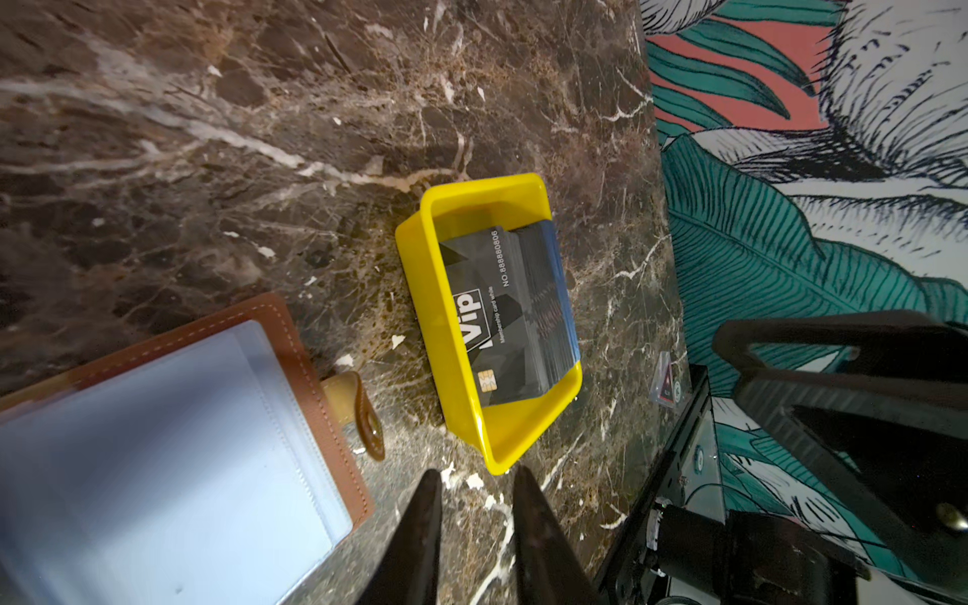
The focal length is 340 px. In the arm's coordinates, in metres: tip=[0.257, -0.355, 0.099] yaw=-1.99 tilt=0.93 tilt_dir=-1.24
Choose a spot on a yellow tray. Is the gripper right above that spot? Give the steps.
Yellow tray: at (519, 196)
Where the gripper would land: (345, 431)
Gap right in the image: about 0.084 m
Gap up in the image: about 0.114 m
Image right, in the arm's axes = (cos(yaw), sin(yaw)) = (cos(-1.99), sin(-1.99)) = (-0.407, -0.913)
Image up, in the arm's axes = (-sin(yaw), cos(yaw)) = (0.913, -0.407)
Move = gap right * image right + gap up * image up = 0.084 * (-0.407, -0.913) + 0.114 * (0.913, -0.407) = (0.070, -0.123) m
Target = tip + move = (0.257, -0.355) + (0.070, -0.123) = (0.327, -0.478) m
Length of the move = sqrt(0.070^2 + (-0.123)^2) = 0.142 m
Lined up (within 0.02 m)? 0.142 >= 0.02, so no
